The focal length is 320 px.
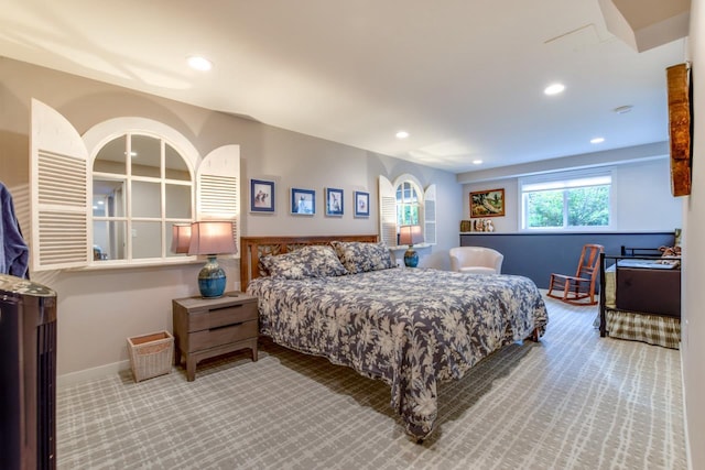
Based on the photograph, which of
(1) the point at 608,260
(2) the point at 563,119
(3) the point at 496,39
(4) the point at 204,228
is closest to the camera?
(3) the point at 496,39

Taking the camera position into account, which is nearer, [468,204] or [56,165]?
[56,165]

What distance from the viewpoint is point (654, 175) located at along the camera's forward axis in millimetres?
4793

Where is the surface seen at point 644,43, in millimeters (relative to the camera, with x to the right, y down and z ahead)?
(1619, -1061, 1767)

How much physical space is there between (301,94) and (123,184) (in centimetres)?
169

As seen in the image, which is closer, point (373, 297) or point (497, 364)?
point (373, 297)

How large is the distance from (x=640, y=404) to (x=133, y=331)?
147 inches

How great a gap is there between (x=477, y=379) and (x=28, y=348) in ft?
8.41

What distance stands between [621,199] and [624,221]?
35 centimetres

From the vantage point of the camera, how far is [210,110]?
3146 mm

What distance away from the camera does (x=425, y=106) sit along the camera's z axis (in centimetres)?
312

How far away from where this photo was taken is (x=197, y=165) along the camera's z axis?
298 centimetres

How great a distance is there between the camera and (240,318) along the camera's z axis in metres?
2.74

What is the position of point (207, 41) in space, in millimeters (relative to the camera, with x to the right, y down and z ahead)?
(-928, -1241, 2043)

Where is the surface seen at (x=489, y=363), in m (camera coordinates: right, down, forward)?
(1.17, 1.10, 2.71)

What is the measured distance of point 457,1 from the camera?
1.71 m

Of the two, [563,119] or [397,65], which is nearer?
[397,65]

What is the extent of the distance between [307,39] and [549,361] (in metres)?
3.12

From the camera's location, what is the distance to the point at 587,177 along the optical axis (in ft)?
17.7

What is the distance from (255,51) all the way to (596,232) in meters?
5.59

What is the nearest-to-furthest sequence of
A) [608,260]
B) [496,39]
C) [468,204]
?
[496,39]
[608,260]
[468,204]

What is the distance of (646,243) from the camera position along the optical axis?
4.71 m

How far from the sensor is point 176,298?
9.43 ft
